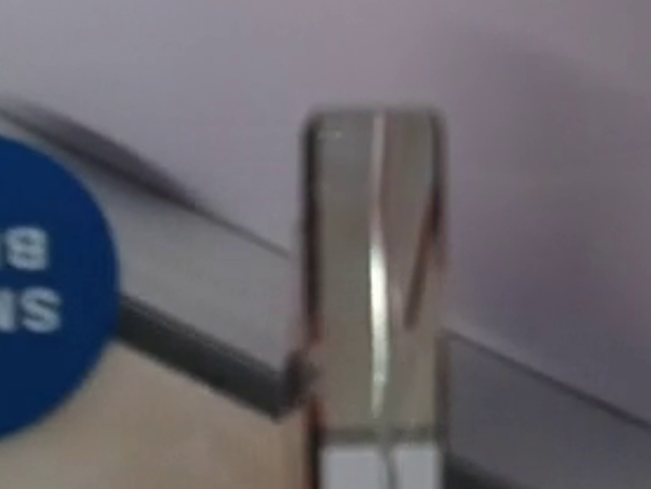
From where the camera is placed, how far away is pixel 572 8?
128mm

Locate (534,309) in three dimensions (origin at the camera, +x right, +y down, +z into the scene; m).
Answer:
(0.030, 0.010, 0.173)

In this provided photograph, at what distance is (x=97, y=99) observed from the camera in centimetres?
17.4

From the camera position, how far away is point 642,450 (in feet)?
0.601

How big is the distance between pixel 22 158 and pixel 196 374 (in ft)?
0.138

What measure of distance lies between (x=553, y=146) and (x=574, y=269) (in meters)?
0.024

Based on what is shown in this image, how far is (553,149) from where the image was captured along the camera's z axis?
0.479 ft

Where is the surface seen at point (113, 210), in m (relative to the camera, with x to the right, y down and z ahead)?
(-0.032, -0.005, 0.182)

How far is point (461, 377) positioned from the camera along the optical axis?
0.598ft

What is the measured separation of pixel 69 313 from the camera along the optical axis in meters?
0.169

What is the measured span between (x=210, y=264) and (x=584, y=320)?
56 millimetres

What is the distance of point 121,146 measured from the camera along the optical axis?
18.0cm

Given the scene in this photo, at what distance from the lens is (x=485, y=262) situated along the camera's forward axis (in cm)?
16.9

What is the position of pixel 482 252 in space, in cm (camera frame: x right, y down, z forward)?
(2.2, 0.1, 16.7)

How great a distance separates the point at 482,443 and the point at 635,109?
6.2 cm

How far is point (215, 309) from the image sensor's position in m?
0.177
